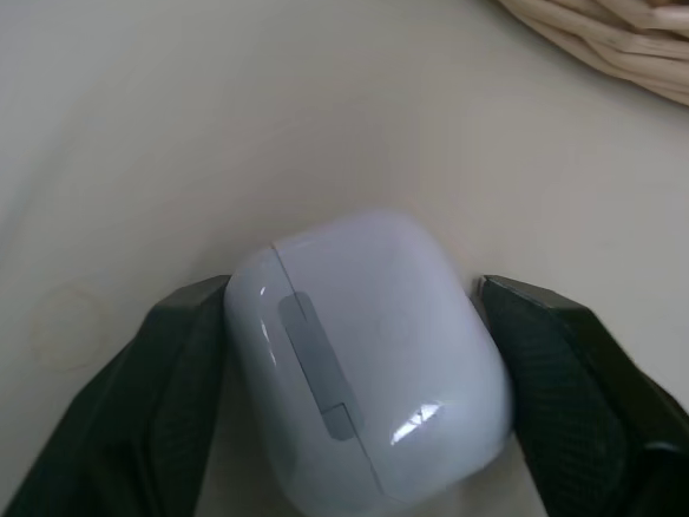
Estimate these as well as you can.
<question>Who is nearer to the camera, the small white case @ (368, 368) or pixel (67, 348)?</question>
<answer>The small white case @ (368, 368) is the nearer one.</answer>
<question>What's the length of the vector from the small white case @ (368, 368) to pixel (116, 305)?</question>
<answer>Estimated: 2.4 in.</answer>
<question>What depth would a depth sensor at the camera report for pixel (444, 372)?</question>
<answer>Looks like 3.1 in.</answer>
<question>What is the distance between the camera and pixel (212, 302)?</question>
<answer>Approximately 3.3 in.</answer>
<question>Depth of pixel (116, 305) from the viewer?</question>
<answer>Roughly 4.1 in.</answer>
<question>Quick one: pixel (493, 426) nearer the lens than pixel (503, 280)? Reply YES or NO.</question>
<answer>YES</answer>
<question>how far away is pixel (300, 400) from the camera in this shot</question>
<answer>3.0 in.</answer>
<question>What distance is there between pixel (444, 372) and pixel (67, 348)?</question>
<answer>It's about 3.1 in.</answer>
